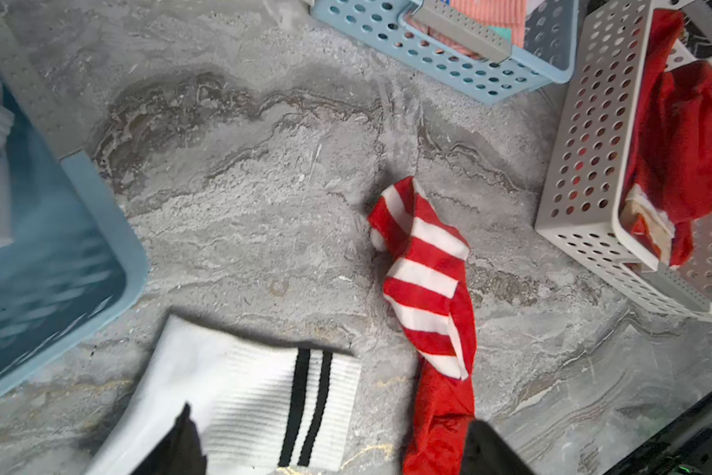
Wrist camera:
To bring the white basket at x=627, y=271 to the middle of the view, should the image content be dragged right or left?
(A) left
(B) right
A

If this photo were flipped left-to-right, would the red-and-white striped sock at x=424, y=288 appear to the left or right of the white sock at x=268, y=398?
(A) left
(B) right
A

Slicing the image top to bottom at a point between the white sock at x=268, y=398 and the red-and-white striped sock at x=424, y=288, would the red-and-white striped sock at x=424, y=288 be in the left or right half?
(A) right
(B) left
A

